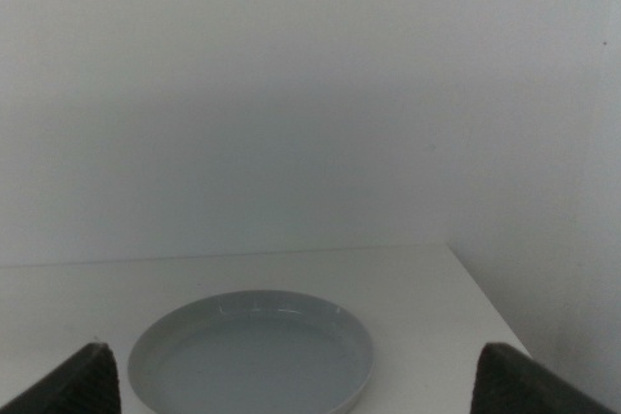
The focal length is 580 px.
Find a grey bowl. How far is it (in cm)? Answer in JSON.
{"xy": [253, 363], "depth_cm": 46.1}
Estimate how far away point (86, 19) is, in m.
0.57
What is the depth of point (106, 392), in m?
0.11
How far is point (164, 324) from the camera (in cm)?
48.6
